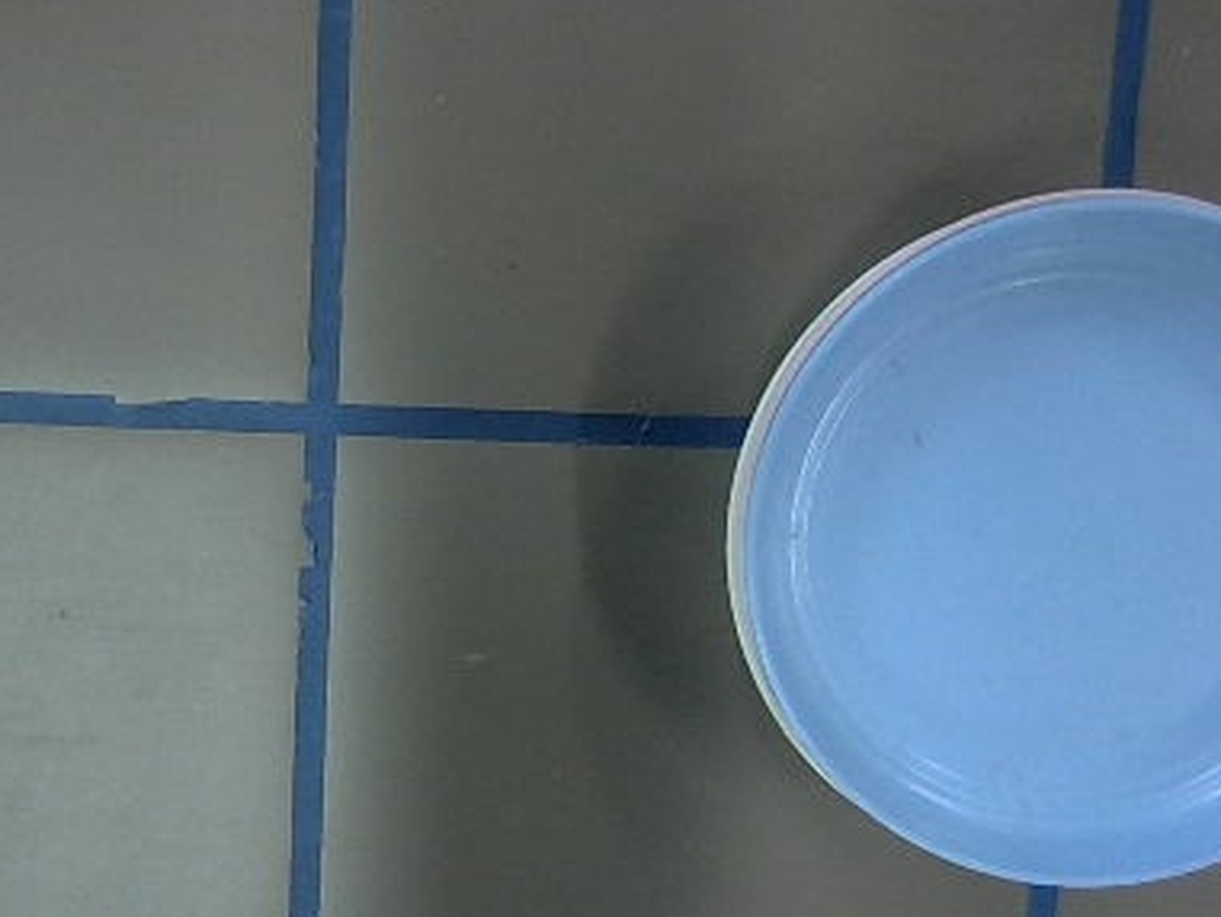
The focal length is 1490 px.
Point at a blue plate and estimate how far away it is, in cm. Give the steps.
Pixel: (1078, 492)
Endpoints: (1076, 193), (1076, 883)
Span in pixels = 883 - 193 = 690 px
Actual span: about 20.7 cm
Depth = focal length * actual span / span in pixels = 1490 * 20.7 / 690 = 44.7 cm
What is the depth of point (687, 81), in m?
0.45
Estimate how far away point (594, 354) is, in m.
0.46
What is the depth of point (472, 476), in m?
0.47
